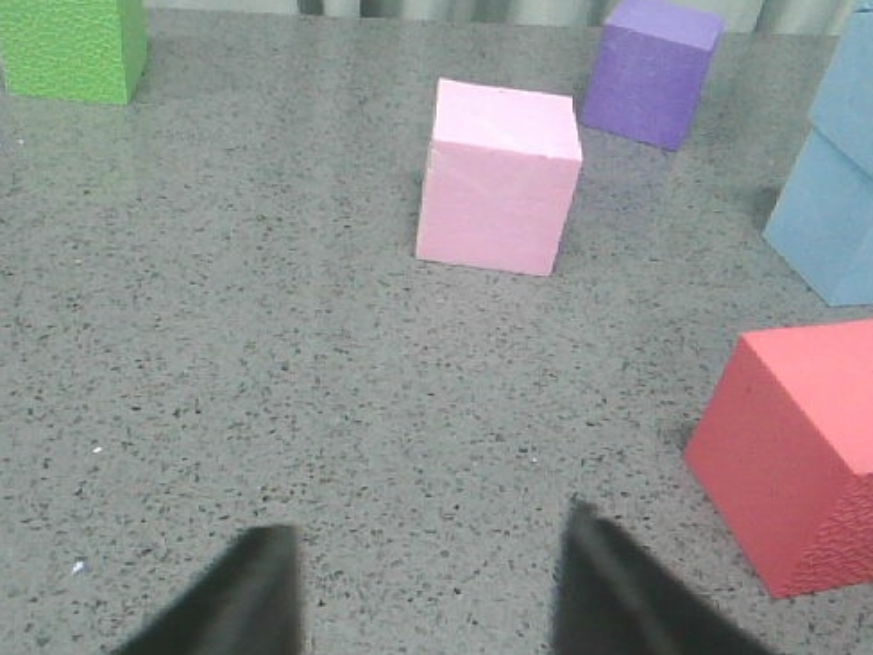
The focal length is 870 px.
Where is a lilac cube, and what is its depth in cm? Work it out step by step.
Location: (655, 47)
Opposite edges: (599, 55), (702, 84)
Apparent size = √((702 − 599)² + (84 − 55)²) = 107 px
Actual size ≈ 5.9 cm
Distance = focal length × actual size / apparent size = 870 × 5.9 / 107 = 48.0 cm
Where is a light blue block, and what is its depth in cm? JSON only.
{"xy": [866, 242], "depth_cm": 38.7}
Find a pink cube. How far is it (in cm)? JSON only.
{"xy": [839, 450], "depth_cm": 24.9}
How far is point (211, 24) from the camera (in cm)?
55.7
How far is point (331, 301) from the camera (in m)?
0.364
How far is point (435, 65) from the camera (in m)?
0.556
